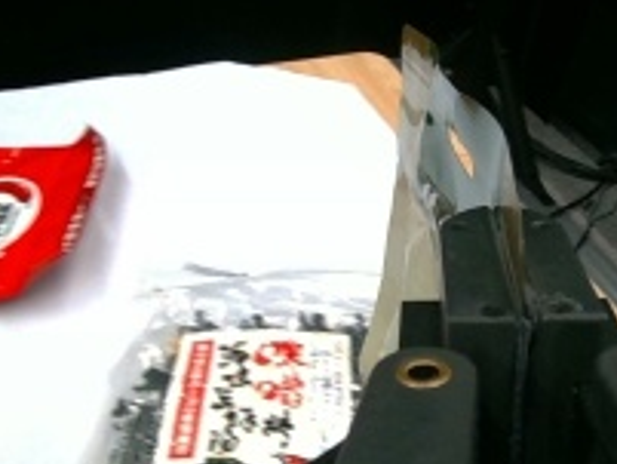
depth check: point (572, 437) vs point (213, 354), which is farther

point (213, 354)

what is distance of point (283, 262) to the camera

49.6 cm

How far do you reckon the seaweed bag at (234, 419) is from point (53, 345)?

13.1 cm

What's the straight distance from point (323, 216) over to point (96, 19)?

105.5 cm

